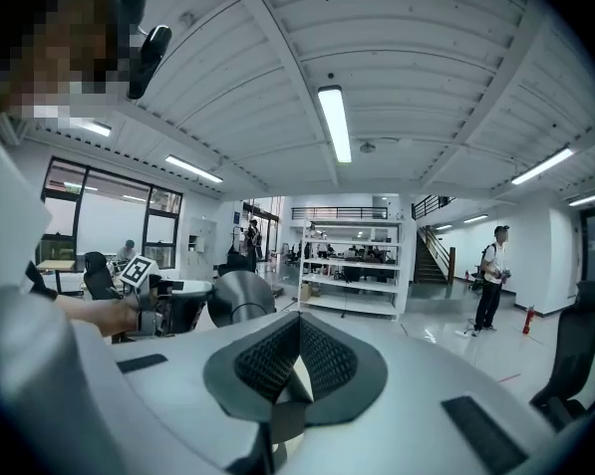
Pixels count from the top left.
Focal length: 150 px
**Question:** closer to camera: pixel (x=170, y=264) or pixel (x=407, y=256)?
**Answer:** pixel (x=407, y=256)

**Question:** Pixel (x=343, y=292) from pixel (x=266, y=194), distance in m? Roughly is fine. Just the number.
**Answer:** 3.3

**Question:** Let me know the depth of pixel (x=304, y=160). (in m) Roughly is fine. Just the number.
**Answer:** 2.7

**Question:** Estimate the distance between the camera and pixel (x=244, y=146). (in m) Roughly is fine. Just the number.
**Answer:** 2.3

